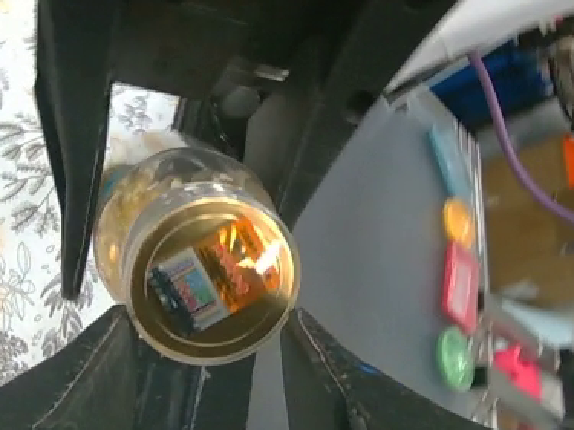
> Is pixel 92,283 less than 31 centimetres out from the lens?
Nope
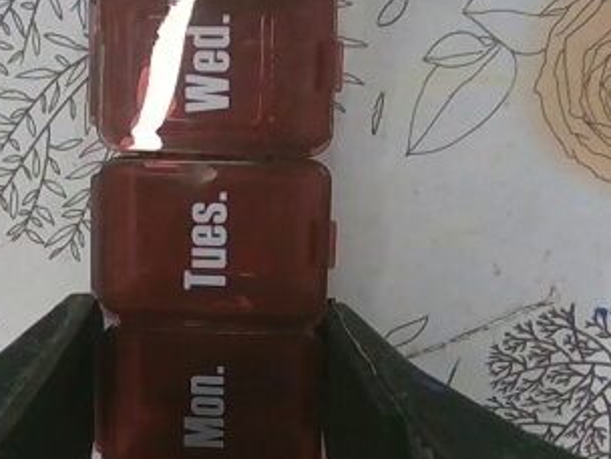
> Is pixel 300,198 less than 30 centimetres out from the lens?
Yep
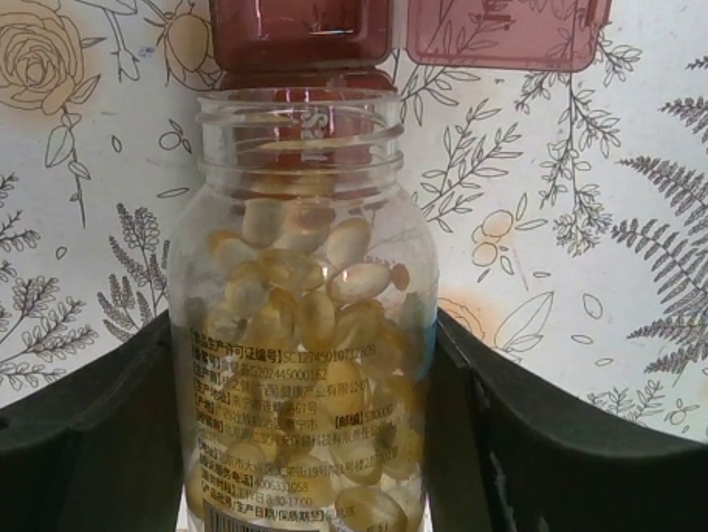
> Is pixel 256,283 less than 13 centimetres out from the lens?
Yep
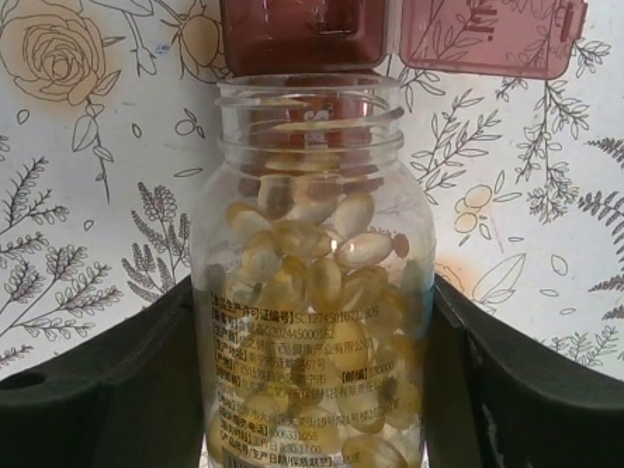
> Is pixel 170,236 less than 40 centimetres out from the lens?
Yep
